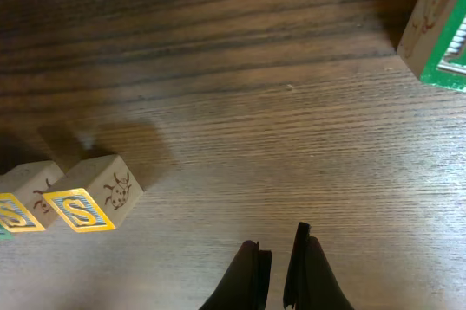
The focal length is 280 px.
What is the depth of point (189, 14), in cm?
11.4
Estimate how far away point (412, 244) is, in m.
0.166
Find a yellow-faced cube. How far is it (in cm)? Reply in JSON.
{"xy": [94, 196], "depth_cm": 14.1}
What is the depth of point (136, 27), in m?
0.120
